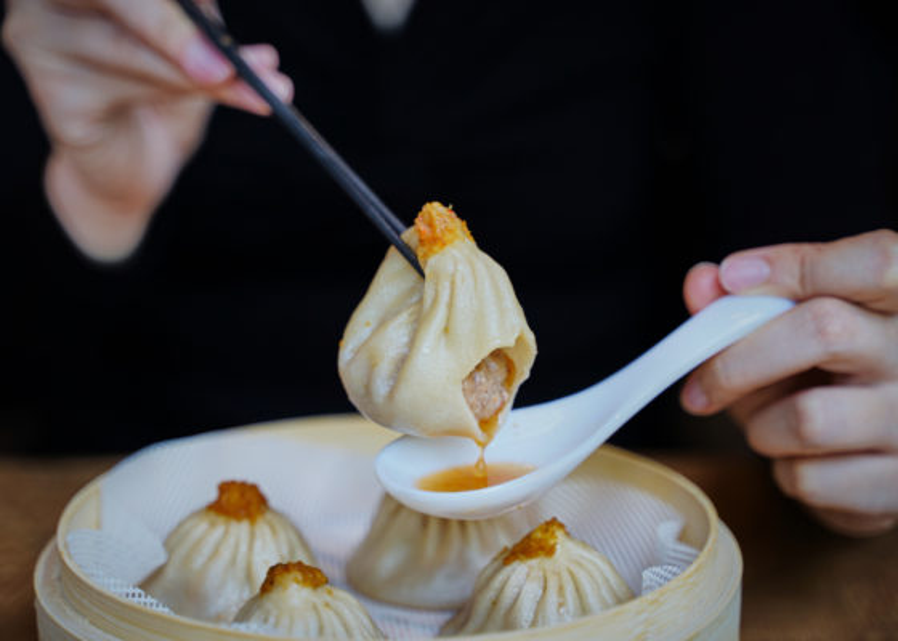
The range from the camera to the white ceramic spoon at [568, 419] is 39.7 cm.
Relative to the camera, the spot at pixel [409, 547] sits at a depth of 39.4 cm.
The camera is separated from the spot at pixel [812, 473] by 39.8 cm.
